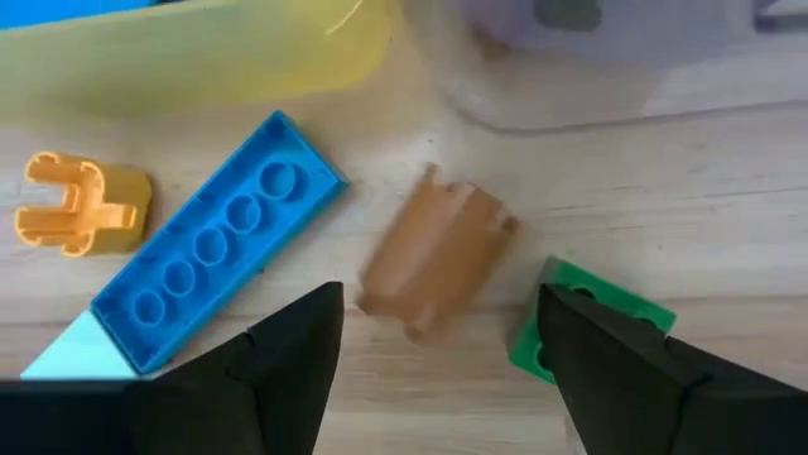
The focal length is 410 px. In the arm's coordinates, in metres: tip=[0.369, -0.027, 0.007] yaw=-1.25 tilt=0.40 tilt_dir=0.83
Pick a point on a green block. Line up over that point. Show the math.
Green block: at (616, 296)
Where the gripper would land: (443, 298)
Error right in the image ≈ 0.043 m
Error up in the image ≈ 0.003 m
Image right, in the arm's axes = (cos(yaw), sin(yaw)) = (cos(-1.25), sin(-1.25)) = (0.315, -0.949)
Image up, in the arm's axes = (-sin(yaw), cos(yaw)) = (0.949, 0.315)
Move = error right × image right + error up × image up = 0.043 × (0.315, -0.949) + 0.003 × (0.949, 0.315) = (0.016, -0.040) m
Target = tip + move = (0.369, -0.027) + (0.016, -0.040) = (0.385, -0.067) m
Length of the move = √(0.016² + (-0.040)²) = 0.043 m
Lined up before the move (within 0.02 m)? 0.043 ≥ 0.02, so no
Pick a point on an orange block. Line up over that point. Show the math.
Orange block: at (442, 247)
Where the gripper would land: (443, 298)
Error right in the image ≈ 0.001 m
Error up in the image ≈ 0.015 m
Image right, in the arm's axes = (cos(yaw), sin(yaw)) = (cos(-1.25), sin(-1.25)) = (0.315, -0.949)
Image up, in the arm's axes = (-sin(yaw), cos(yaw)) = (0.949, 0.315)
Move = error right × image right + error up × image up = 0.001 × (0.315, -0.949) + 0.015 × (0.949, 0.315) = (0.015, 0.004) m
Target = tip + move = (0.369, -0.027) + (0.015, 0.004) = (0.384, -0.023) m
Length of the move = √(0.015² + 0.004²) = 0.016 m
Lined up before the move (within 0.02 m)? 0.016 < 0.02, so yes
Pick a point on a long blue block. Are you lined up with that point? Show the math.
Long blue block: at (216, 247)
Where the gripper would land: (443, 298)
Error right in the image ≈ -0.074 m
Error up in the image ≈ 0.013 m
Image right, in the arm's axes = (cos(yaw), sin(yaw)) = (cos(-1.25), sin(-1.25)) = (0.315, -0.949)
Image up, in the arm's axes = (-sin(yaw), cos(yaw)) = (0.949, 0.315)
Move = error right × image right + error up × image up = -0.074 × (0.315, -0.949) + 0.013 × (0.949, 0.315) = (-0.011, 0.074) m
Target = tip + move = (0.369, -0.027) + (-0.011, 0.074) = (0.358, 0.047) m
Length of the move = √((-0.011)² + 0.074²) = 0.075 m
Lined up (within 0.02 m)? 0.075 ≥ 0.02, so no
